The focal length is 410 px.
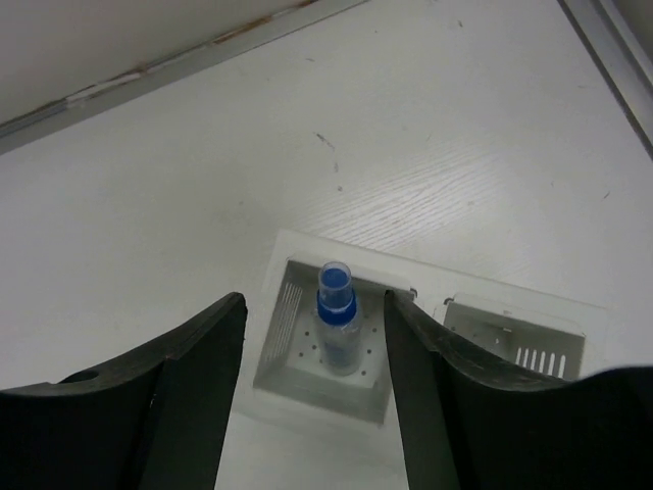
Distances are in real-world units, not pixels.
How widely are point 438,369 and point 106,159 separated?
1.347ft

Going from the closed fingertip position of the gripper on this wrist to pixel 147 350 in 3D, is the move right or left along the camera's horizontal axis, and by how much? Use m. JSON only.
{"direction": "left", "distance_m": 0.036}

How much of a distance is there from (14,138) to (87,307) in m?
0.197

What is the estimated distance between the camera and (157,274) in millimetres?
370

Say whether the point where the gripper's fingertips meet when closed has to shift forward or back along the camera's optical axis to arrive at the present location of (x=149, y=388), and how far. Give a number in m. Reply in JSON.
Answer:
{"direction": "back", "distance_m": 0.079}

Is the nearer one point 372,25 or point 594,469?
point 594,469

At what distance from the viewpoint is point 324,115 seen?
1.250ft

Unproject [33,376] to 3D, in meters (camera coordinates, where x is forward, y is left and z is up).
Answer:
(0.364, 0.270, -0.117)

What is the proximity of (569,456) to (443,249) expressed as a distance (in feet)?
1.049

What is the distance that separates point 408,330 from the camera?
0.340 feet

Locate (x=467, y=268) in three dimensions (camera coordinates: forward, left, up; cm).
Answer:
(34.7, -12.0, -1.8)

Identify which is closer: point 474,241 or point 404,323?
point 404,323

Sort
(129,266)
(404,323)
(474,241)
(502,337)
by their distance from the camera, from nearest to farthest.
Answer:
1. (404,323)
2. (502,337)
3. (474,241)
4. (129,266)

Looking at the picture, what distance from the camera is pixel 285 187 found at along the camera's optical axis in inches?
14.67

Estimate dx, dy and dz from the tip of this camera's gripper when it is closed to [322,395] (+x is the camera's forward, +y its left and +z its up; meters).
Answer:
(0.089, -0.002, -0.068)

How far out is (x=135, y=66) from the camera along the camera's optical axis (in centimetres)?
41.4

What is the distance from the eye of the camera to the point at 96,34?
36.2 centimetres

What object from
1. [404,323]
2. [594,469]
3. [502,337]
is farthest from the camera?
[502,337]

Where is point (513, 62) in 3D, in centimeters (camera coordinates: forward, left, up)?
(37.4, -17.3, 17.3)

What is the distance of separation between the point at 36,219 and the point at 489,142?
43.7cm

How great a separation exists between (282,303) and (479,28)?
0.332 m

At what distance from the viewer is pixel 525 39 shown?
0.377 meters

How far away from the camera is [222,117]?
1.278 ft

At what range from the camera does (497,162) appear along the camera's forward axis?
0.360m

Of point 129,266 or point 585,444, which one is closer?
point 585,444

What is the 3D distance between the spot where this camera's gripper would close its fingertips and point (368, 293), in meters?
0.100

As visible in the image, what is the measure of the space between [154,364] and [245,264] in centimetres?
28.6
